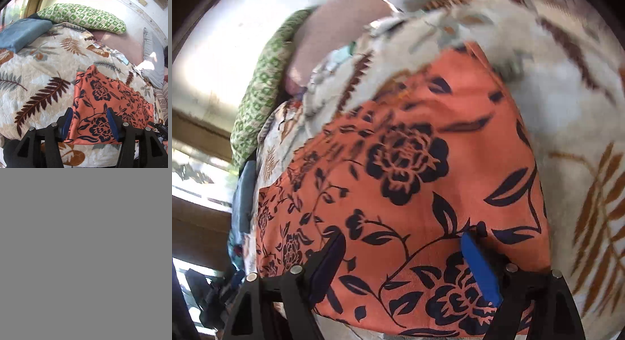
Going straight from the grey pillow at [152, 58] to the point at [107, 36] covers 44 cm.
Going straight from the point at [109, 110] to the point at [80, 108] covers 10 cm.
Going straight from the leaf-patterned blanket at [25, 80] to the point at [111, 104] covers 28 cm.
Going straight from the point at [115, 128] to the point at [141, 144] covers 4 cm.
Judging by eye, the point at [107, 36] is 53 cm from the camera.
Measured from the camera, the leaf-patterned blanket at [25, 80] is 19 cm away.
